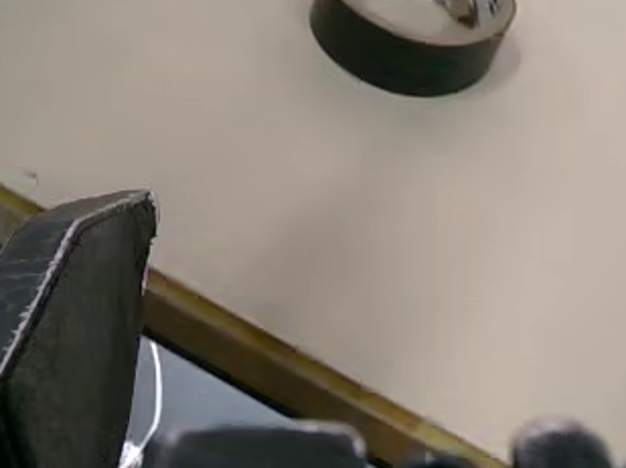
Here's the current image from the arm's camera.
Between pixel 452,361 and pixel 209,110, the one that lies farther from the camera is pixel 209,110.
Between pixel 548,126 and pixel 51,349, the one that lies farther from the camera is pixel 548,126.
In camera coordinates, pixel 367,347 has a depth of 6.2 in.
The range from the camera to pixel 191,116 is 7.3 in.
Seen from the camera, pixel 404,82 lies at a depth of 8.0 in.
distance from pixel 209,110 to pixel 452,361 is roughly 3.1 in
